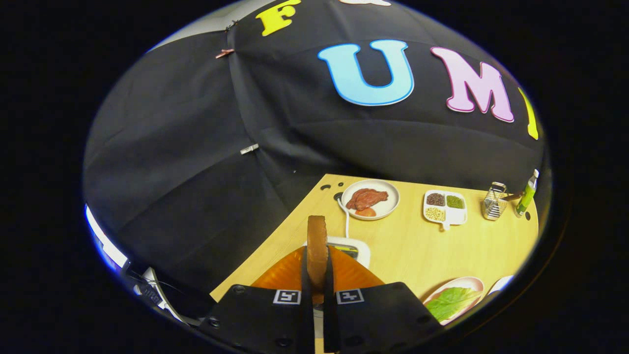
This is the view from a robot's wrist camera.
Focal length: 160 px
Which of the two, the table at <413, 246> or the spot at pixel <190, 193>, is further from the camera? Tell me briefly. Don't guess: give "N/A" if it isn't shown. Answer: The spot at pixel <190, 193>, I'd say.
Tell me the distance between the camera and the spot at pixel <301, 119>. Report lengths in centimeters. Tell me briefly. Answer: Roughly 68.6 cm from the viewpoint.
How far off is the spot at pixel <218, 212> from whoever took this picture in centimeters? Tell me briefly. Answer: Maybe 63.1 cm.
